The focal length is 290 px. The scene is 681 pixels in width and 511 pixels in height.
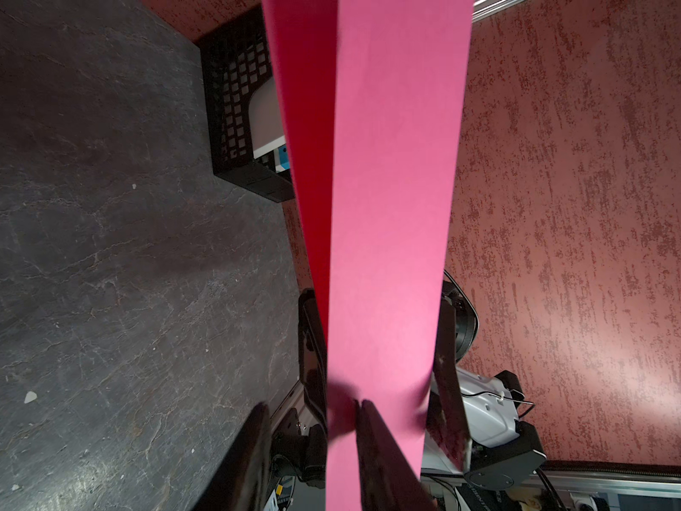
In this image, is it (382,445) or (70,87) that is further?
(70,87)

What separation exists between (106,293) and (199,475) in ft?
0.883

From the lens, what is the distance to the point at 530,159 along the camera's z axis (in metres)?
0.694

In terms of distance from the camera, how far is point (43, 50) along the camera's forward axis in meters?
0.277

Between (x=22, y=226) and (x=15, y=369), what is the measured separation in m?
0.121

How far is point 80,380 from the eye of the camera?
26.6cm

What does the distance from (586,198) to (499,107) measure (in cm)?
26.5

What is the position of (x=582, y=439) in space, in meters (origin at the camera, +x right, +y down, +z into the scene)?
(0.557, 0.399, 0.725)

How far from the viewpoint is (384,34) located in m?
0.057

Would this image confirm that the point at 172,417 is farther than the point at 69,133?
Yes

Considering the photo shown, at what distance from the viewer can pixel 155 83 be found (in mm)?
421

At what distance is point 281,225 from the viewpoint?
2.512 feet

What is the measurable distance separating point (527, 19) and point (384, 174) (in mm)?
861

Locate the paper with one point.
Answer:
[386,221]

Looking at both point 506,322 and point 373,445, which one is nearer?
point 373,445

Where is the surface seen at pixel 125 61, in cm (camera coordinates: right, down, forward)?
(-30.4, -25.6, 37.4)

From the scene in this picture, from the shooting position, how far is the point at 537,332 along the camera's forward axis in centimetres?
72.4

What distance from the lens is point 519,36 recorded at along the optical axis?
0.676 metres
